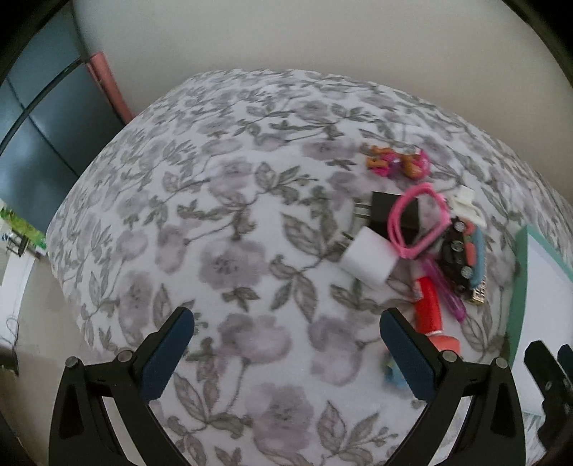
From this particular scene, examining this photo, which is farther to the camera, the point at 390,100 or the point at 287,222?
the point at 390,100

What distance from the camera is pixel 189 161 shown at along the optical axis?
0.298 m

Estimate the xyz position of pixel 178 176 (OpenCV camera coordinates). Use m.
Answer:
(-0.158, -0.103, 0.285)

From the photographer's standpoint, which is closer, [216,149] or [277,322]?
[277,322]

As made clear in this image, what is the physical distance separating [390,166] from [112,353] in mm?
402

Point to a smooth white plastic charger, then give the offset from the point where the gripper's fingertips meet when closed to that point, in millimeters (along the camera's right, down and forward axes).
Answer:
(369, 258), offset (70, -25, 44)

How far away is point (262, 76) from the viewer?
42.2 centimetres

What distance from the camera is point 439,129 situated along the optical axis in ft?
0.915

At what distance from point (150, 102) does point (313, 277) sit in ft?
4.132

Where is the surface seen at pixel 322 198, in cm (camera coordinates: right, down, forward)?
(4.1, -5.3, 23.7)

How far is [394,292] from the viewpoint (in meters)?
0.184

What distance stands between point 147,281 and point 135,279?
0.85 inches

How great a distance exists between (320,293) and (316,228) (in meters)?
0.067

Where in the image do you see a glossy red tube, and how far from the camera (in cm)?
[428,308], 15.2 cm

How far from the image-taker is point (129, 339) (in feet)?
0.617

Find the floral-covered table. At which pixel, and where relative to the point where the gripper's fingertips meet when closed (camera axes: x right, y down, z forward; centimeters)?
(222, 258), offset (-6.4, -2.2, 8.8)

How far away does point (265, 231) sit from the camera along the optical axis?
0.227 meters

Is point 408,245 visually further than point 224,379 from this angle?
Yes

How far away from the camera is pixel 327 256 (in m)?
0.207

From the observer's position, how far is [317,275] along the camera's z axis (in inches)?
7.90
